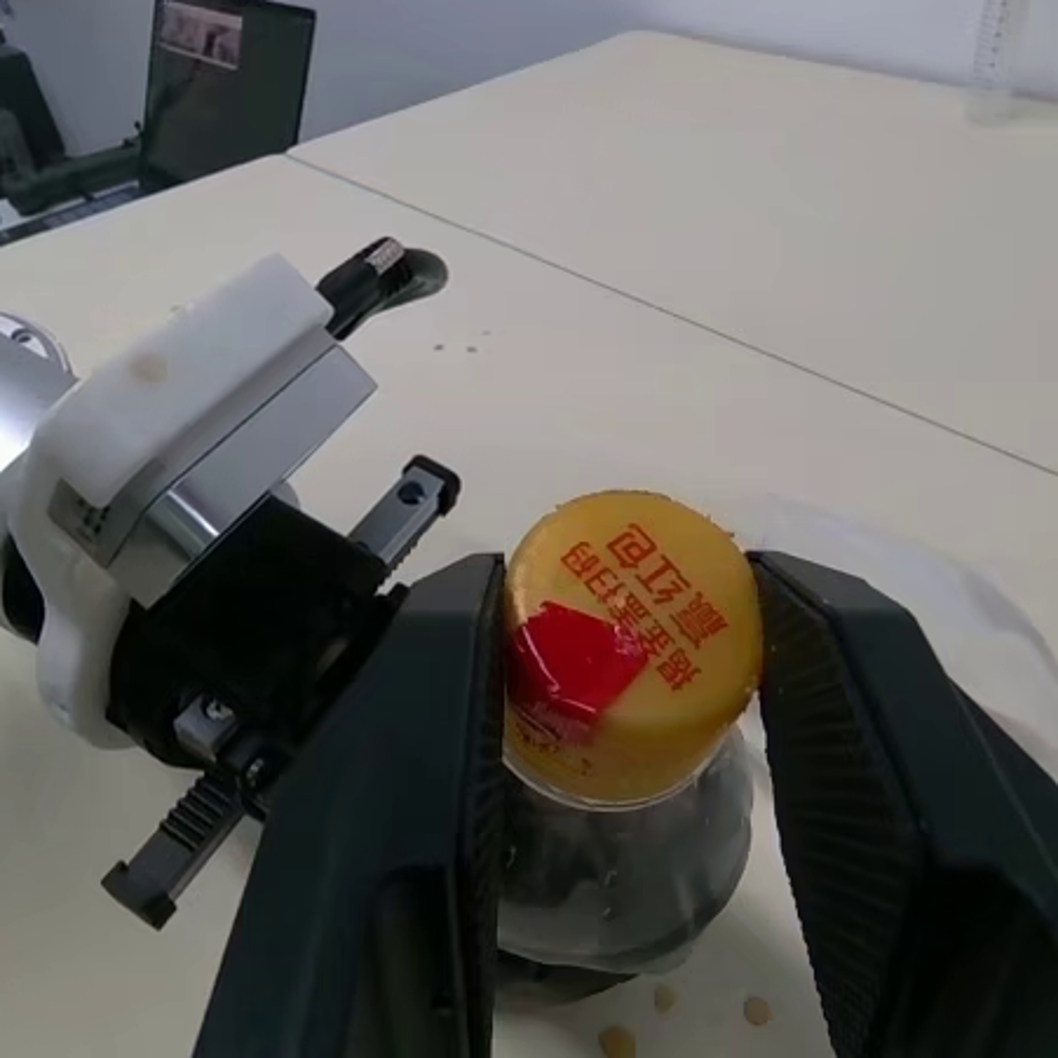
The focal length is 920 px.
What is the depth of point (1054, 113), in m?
0.57
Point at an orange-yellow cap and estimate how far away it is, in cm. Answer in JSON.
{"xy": [632, 613], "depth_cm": 8.8}
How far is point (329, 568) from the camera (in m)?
0.17
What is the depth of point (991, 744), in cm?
6.6
